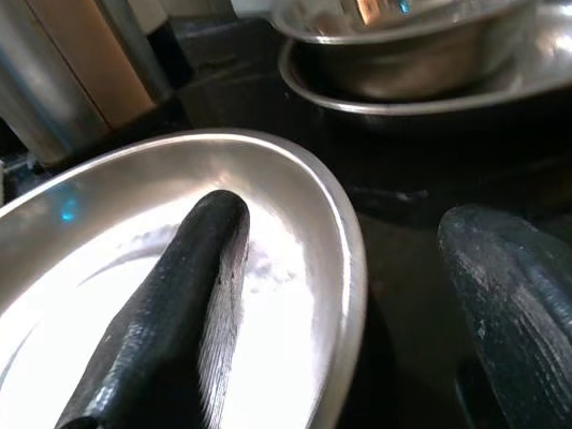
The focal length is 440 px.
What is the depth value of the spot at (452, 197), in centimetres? 16.5 centimetres
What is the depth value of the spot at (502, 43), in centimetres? 18.8 centimetres
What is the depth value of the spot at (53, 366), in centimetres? 16.1 centimetres
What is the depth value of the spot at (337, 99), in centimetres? 21.6 centimetres
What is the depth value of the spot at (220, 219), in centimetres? 8.4 centimetres
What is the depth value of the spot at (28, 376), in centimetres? 16.1 centimetres
